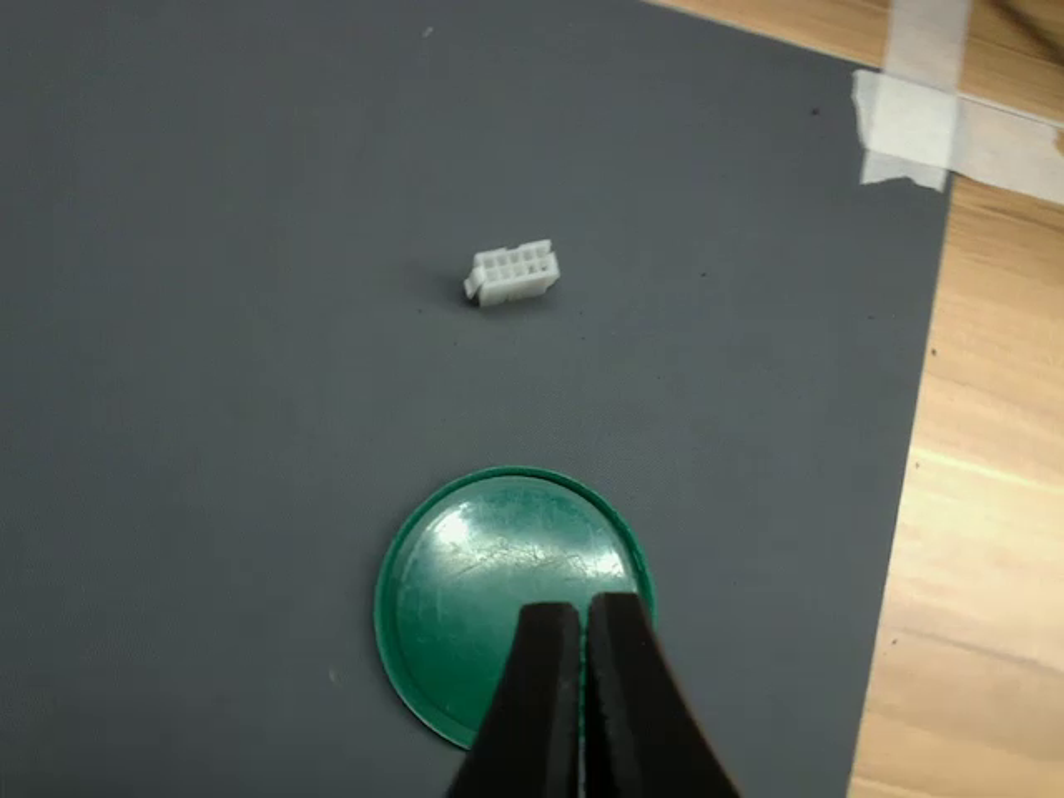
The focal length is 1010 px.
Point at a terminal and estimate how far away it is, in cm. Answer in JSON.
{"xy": [512, 275], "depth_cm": 31.2}
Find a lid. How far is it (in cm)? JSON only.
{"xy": [484, 574], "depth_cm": 31.1}
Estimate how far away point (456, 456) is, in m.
0.321
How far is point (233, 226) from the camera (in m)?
0.327
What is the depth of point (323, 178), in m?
0.334
